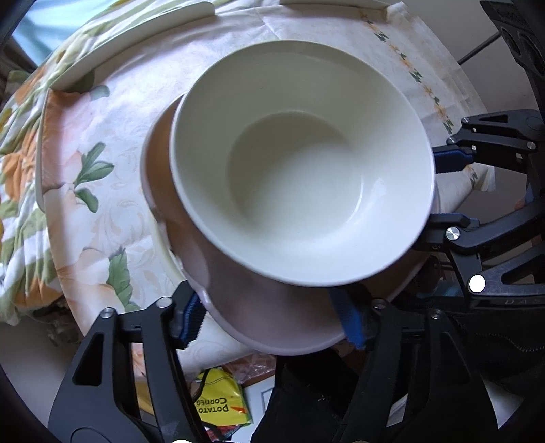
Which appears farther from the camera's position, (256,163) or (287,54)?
(256,163)

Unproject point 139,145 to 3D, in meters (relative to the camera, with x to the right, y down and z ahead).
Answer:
(-0.129, -0.063, 0.166)

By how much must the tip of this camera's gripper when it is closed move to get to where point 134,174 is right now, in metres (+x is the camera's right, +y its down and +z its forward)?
(-0.130, -0.068, 0.032)

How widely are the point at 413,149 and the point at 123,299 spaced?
24.8cm

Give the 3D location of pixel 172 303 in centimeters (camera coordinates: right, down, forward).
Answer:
(-4.3, 4.0, 7.5)

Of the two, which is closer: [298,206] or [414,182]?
[414,182]

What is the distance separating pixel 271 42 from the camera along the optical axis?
0.08 m

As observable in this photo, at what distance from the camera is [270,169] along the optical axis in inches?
4.55

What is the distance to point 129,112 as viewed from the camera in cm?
16.8

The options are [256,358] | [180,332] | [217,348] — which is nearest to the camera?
[180,332]

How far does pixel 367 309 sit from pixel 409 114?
0.10 meters

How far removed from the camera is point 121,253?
0.496 feet

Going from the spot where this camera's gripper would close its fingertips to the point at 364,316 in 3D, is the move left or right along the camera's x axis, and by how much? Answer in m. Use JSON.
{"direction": "right", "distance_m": 0.037}

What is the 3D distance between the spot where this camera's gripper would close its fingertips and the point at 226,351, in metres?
0.10

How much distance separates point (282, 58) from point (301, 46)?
12 millimetres

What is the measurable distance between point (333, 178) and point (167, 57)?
0.800 feet

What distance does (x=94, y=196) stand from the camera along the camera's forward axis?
0.15 m

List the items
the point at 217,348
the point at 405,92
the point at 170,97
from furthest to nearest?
1. the point at 405,92
2. the point at 170,97
3. the point at 217,348

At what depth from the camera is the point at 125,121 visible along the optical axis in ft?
0.55

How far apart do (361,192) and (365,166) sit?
0.055 feet

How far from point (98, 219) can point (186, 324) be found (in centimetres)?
16.4

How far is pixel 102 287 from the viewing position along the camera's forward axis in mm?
143

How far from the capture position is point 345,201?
11.6cm

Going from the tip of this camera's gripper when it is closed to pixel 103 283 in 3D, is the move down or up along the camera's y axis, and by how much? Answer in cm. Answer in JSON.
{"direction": "down", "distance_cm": 3.6}

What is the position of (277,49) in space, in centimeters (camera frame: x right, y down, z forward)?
(0.2, -8.0, 8.2)

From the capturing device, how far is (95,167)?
156mm

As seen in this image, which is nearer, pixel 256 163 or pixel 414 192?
pixel 414 192
